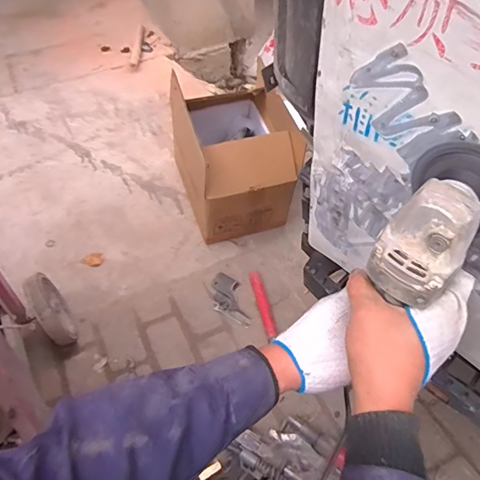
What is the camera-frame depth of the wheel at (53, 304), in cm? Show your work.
Edges: (28, 276), (73, 343)
Physical span across the view ≈ 19.3 cm
Apparent span = √((73 - 28)² + (343 - 276)²) = 81 px
Focal length ≈ 440 px
Depth = focal length · physical span / apparent span = 440 · 19.3 / 81 = 104.8 cm
